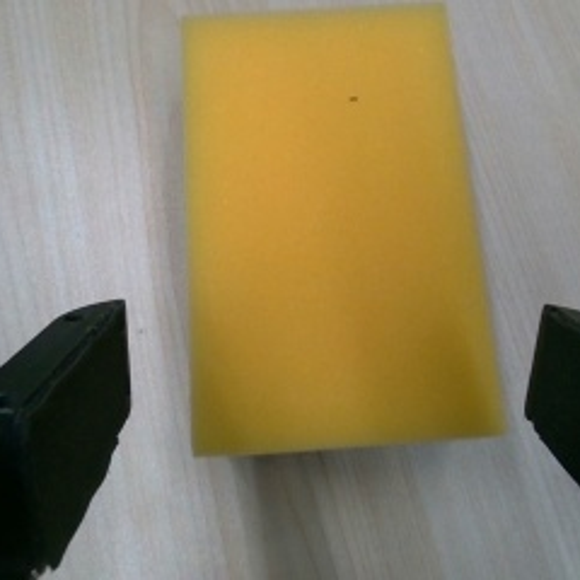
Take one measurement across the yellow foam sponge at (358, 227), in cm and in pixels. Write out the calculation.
True size ~ 6.8 cm
Opposite edges: (189, 238), (473, 221)
Apparent size = sqrt((473 - 189)**2 + (238 - 221)**2) = 285 px
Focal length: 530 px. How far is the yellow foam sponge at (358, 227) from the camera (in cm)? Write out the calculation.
Distance = focal length * true size / apparent size = 530 * 6.8 / 285 = 12.6 cm
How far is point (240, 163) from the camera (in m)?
0.128
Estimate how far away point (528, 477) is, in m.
0.147
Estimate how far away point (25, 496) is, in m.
0.063
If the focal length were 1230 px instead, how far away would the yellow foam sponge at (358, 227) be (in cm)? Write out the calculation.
Distance = focal length * true size / apparent size = 1230 * 6.8 / 285 = 29.3 cm
